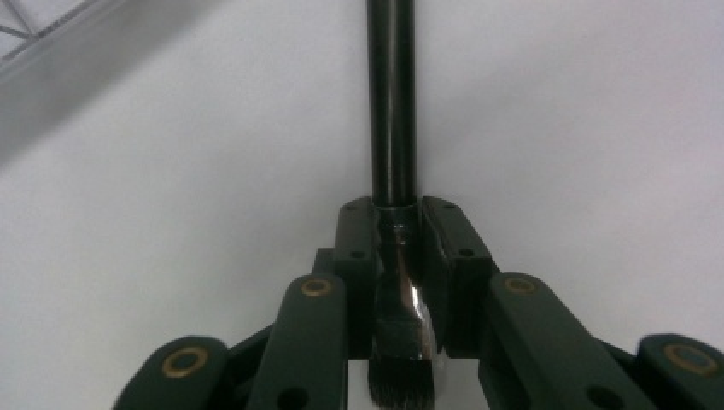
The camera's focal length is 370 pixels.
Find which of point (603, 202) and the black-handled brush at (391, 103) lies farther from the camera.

I think point (603, 202).

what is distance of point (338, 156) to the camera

Close to 10.3 cm.

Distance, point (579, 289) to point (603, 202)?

It's about 2.8 cm.

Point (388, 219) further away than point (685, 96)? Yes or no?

no

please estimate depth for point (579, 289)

Somewhere near 11.4 cm.

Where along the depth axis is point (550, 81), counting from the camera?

10.2 cm from the camera.

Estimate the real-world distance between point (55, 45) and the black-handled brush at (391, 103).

About 8.8 cm, straight-line.

